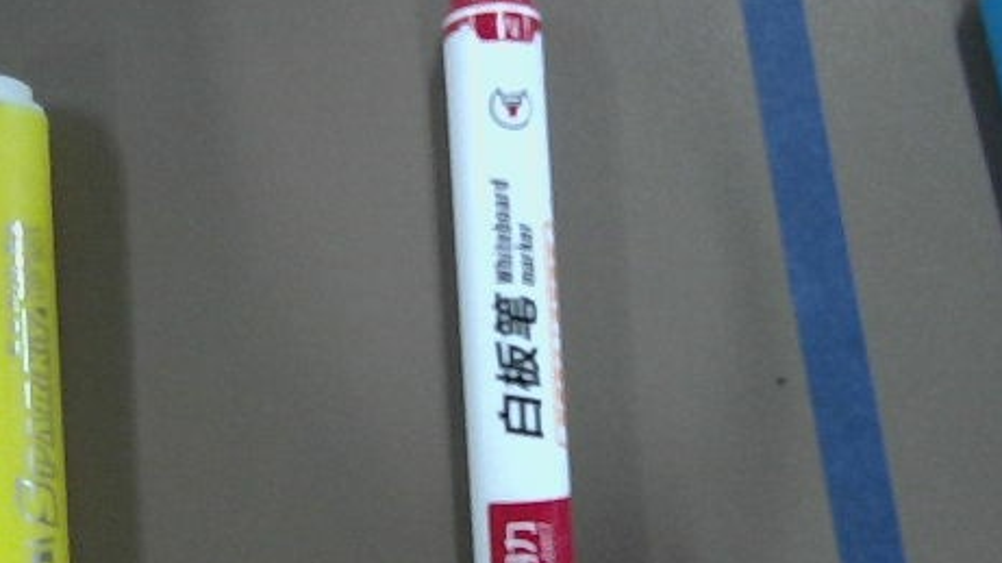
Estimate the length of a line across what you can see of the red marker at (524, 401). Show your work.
Actual size ≈ 1.5 cm
Edge pixels: (466, 405), (564, 399)
Size in the image = √((564 − 466)² + (405 − 399)²) = 98 px
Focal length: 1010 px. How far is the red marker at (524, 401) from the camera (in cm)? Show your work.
Depth = focal length × actual size / size in the image = 1010 × 1.5 / 98 = 15.5 cm
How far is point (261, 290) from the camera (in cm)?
16.6
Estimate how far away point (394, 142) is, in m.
0.168
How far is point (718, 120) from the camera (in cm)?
16.5
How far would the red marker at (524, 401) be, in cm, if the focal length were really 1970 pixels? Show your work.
Depth = focal length × actual size / size in the image = 1970 × 1.5 / 98 = 30.2 cm
